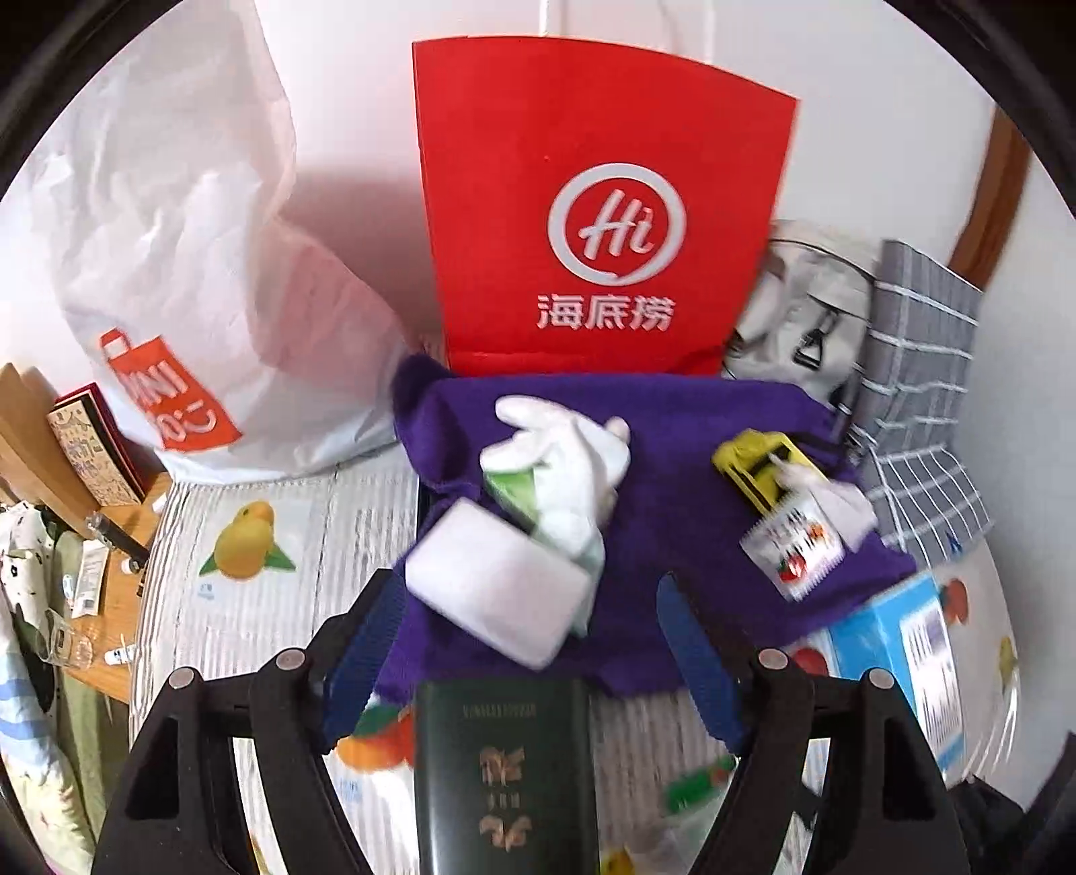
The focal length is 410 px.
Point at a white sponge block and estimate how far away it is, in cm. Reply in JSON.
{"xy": [476, 569], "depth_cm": 18.9}
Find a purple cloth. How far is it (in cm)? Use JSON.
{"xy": [681, 517], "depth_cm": 27.7}
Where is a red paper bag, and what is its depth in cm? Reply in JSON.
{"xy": [599, 186], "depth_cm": 19.2}
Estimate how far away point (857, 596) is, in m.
0.207
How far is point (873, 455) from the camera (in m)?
0.275
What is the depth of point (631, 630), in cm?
23.0
